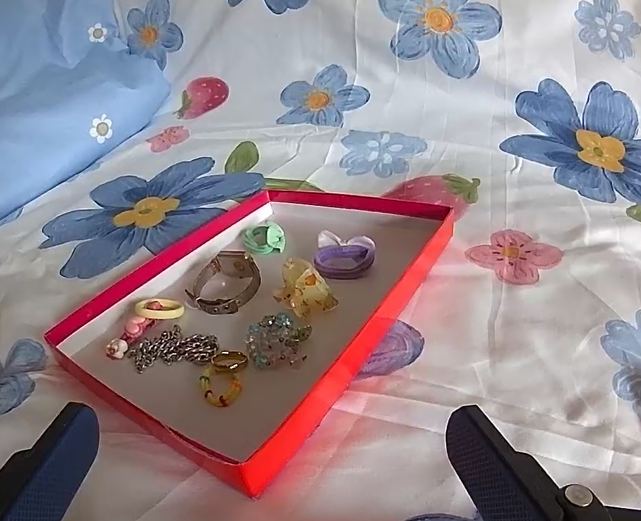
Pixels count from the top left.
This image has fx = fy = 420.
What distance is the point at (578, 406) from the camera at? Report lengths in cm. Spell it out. Nineteen centimetres.
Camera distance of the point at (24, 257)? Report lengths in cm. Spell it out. Forty-one centimetres.
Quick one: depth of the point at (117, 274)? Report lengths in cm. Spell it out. Thirty-six centimetres.
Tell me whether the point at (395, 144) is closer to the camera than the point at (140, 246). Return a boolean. False
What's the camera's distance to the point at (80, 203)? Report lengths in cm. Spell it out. Fifty-two centimetres.
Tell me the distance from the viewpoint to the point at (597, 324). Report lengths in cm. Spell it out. Twenty-five centimetres.
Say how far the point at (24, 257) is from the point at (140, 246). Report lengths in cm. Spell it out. Seventeen centimetres.
